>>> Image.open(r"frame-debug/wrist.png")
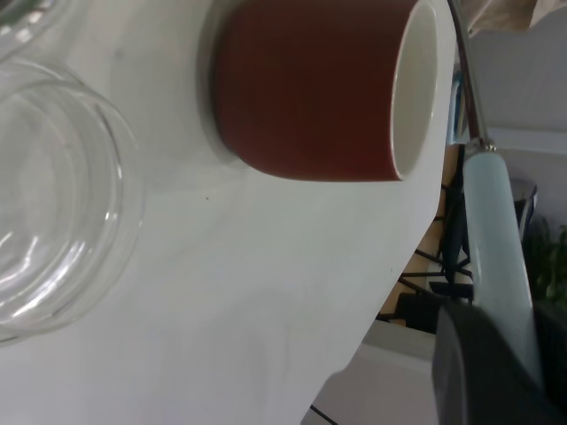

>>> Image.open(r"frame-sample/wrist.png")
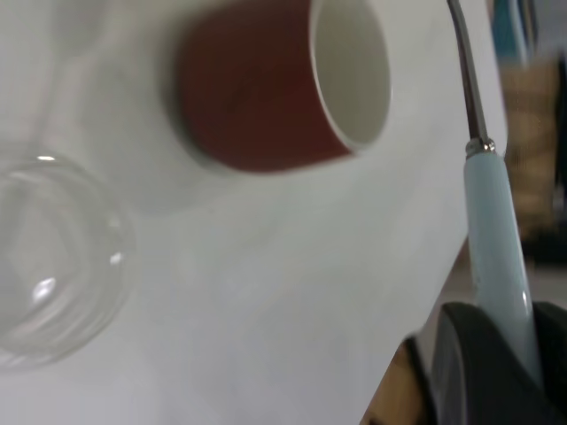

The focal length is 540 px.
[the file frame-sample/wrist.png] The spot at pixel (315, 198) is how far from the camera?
39 cm.
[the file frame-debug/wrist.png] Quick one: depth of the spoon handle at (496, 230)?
12 cm.
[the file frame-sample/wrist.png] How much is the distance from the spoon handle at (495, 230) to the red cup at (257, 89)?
15 cm.
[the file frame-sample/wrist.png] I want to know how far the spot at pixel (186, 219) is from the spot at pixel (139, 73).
8 cm.
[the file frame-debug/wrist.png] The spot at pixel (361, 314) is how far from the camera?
55 cm.
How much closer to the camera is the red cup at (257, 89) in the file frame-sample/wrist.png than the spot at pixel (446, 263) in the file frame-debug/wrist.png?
347 cm.
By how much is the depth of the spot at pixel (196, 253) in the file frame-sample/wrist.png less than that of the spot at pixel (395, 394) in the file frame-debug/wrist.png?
173 cm.
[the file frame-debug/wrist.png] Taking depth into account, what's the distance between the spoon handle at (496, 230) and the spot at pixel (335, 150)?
12 cm.
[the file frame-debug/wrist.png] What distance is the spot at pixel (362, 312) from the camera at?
56 cm.
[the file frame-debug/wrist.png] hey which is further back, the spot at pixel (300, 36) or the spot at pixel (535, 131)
The spot at pixel (535, 131).
